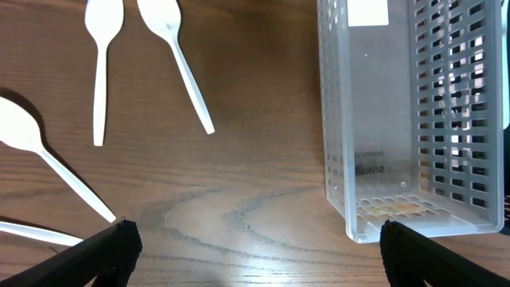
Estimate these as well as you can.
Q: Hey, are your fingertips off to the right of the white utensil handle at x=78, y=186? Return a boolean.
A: True
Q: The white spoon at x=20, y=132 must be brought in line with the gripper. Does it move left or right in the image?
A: Right.
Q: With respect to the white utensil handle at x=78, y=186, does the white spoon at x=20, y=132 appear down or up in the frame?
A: Up.
